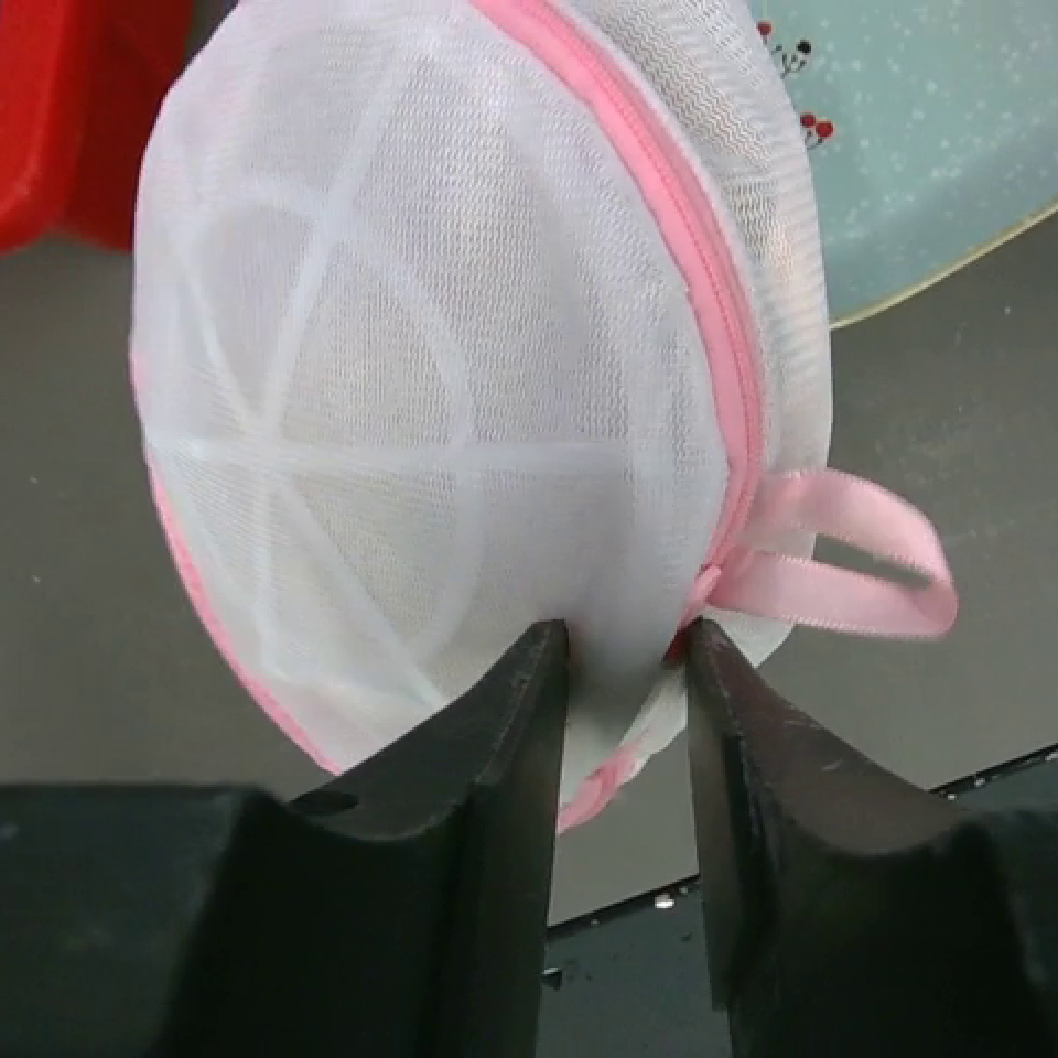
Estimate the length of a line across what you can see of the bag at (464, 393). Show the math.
True size ≈ 12.5 cm
Edge pixels: (157, 497), (821, 274)
Size in pixels = √((821 - 157)² + (497 - 274)²) = 700 px
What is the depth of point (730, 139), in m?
0.124
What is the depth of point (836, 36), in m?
0.242
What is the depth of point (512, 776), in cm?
8.5
